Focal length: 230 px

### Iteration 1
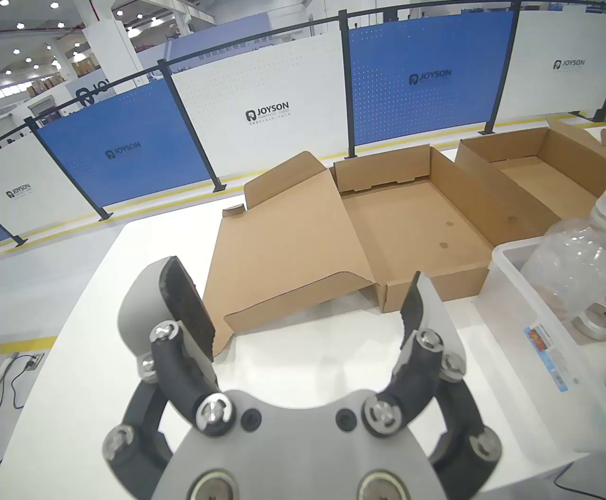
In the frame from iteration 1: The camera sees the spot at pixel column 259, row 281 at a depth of 0.35 metres.

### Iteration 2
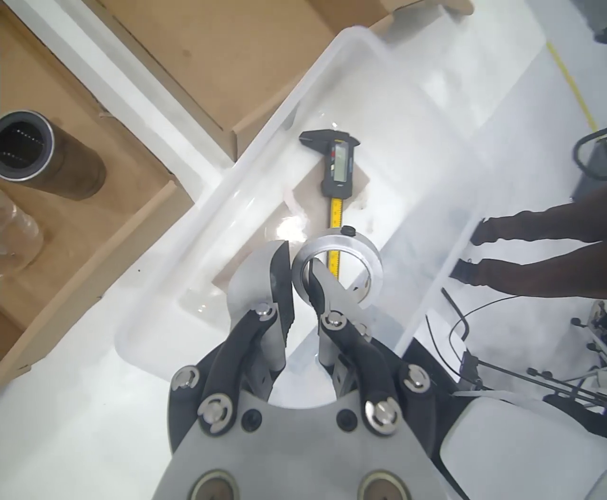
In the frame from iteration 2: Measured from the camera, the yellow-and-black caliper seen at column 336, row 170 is 0.25 metres away.
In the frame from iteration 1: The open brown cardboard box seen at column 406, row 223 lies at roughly 0.41 metres from the camera.
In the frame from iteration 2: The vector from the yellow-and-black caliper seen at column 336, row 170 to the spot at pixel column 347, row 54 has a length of 0.10 metres.
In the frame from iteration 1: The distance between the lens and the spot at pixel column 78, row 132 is 2.03 metres.
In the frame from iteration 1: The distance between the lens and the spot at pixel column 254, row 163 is 2.42 metres.
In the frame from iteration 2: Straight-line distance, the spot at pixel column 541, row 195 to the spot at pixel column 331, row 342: 2.13 metres.
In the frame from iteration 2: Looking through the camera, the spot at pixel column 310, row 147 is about 0.26 metres away.
